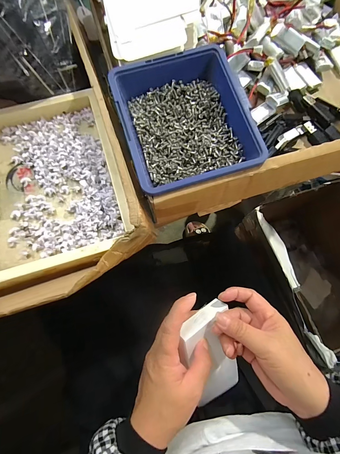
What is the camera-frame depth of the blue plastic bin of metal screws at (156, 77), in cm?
24.1
